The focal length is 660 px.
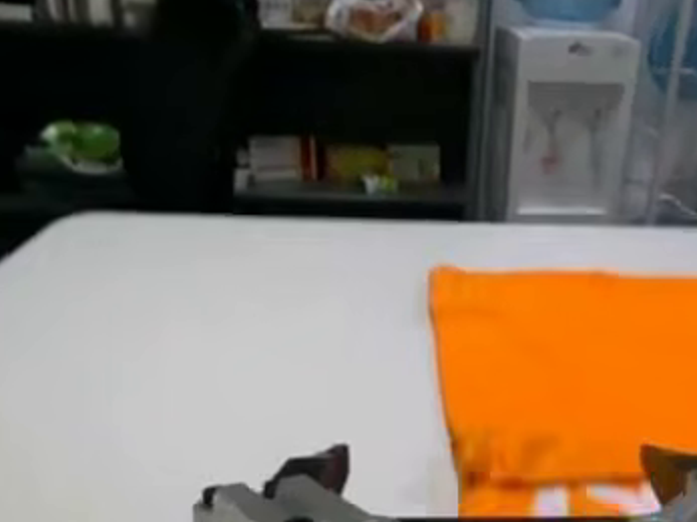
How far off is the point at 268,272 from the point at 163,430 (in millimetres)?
186

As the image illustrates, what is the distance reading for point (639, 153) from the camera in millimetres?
1780

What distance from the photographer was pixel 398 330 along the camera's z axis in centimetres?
41.6

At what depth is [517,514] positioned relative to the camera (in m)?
0.26

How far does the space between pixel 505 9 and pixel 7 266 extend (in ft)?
4.76

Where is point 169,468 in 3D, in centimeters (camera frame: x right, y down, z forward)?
(-7.9, 9.3, 30.7)

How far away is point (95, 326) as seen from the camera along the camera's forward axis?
1.423 ft

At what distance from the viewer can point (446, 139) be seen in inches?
74.15

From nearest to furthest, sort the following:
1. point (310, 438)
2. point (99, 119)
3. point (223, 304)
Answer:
point (310, 438) → point (223, 304) → point (99, 119)

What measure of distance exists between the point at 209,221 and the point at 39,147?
131.9 centimetres

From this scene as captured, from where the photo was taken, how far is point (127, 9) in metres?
1.64

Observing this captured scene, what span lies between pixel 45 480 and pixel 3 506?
1.8cm

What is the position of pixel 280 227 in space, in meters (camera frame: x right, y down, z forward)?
(-0.055, -0.027, 0.584)

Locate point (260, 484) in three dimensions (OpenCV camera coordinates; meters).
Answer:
(-0.038, 0.098, 0.295)

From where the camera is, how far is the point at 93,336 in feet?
1.38

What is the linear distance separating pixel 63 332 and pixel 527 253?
0.33m

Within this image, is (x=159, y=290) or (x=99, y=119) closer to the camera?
(x=159, y=290)

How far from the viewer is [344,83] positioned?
185.2 cm

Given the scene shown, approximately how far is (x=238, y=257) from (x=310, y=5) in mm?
1325

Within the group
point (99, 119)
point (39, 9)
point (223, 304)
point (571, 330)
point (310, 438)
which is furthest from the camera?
point (99, 119)

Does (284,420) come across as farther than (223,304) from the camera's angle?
No

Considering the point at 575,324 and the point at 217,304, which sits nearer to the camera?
the point at 575,324

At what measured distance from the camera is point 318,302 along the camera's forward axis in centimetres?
45.5
